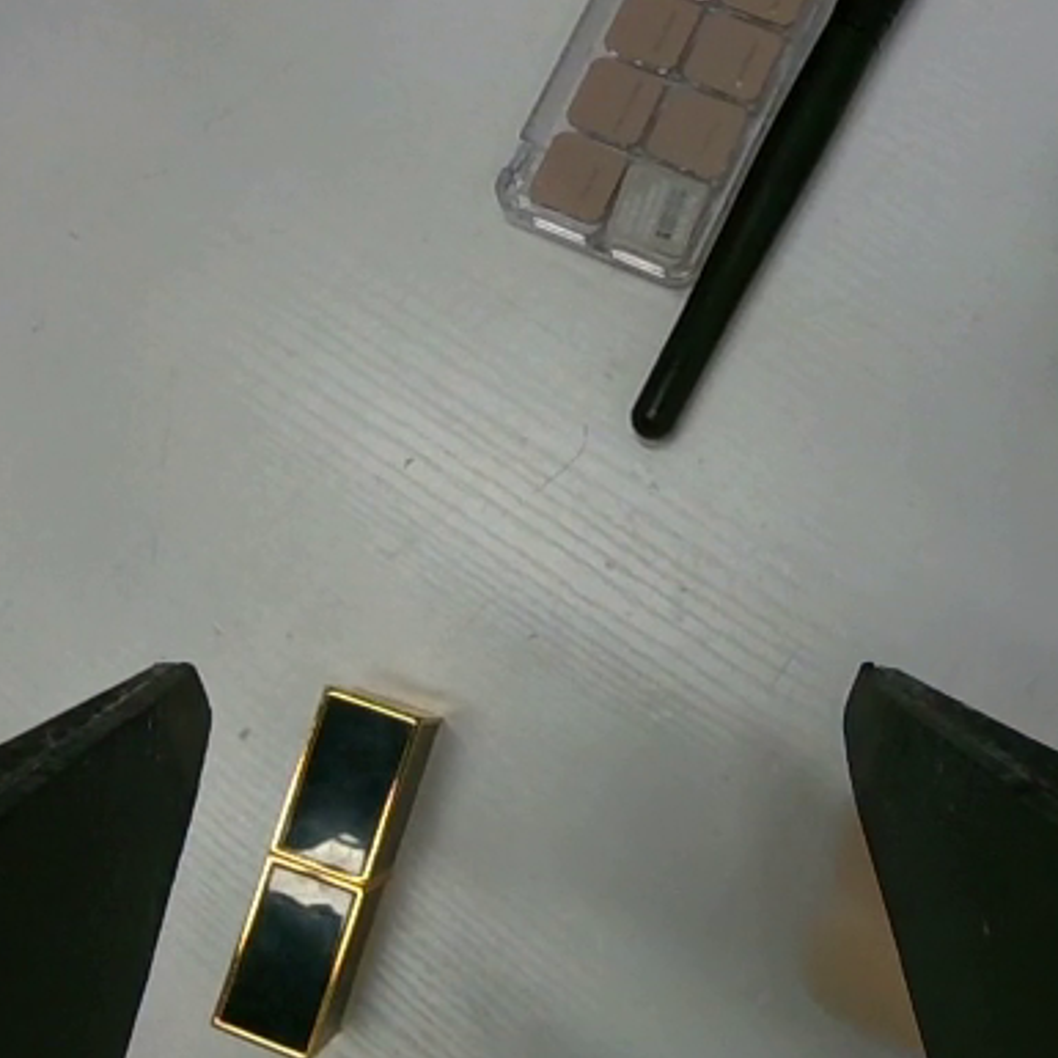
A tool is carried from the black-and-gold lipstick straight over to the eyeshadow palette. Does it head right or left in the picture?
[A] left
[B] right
B
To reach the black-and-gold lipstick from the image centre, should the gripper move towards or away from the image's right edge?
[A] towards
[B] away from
B
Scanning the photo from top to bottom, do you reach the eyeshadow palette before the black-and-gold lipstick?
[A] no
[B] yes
B
